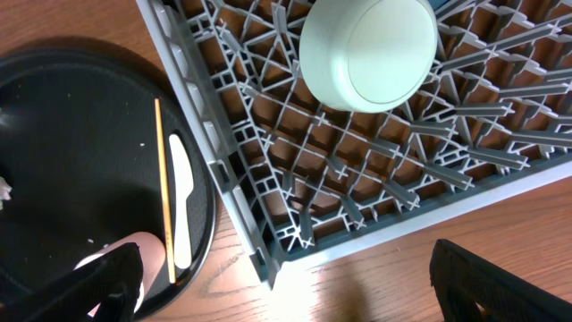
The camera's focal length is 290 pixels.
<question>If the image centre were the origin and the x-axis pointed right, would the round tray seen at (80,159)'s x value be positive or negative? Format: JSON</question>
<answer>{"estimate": "negative"}</answer>
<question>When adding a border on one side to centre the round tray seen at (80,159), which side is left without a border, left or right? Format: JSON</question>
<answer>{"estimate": "right"}</answer>
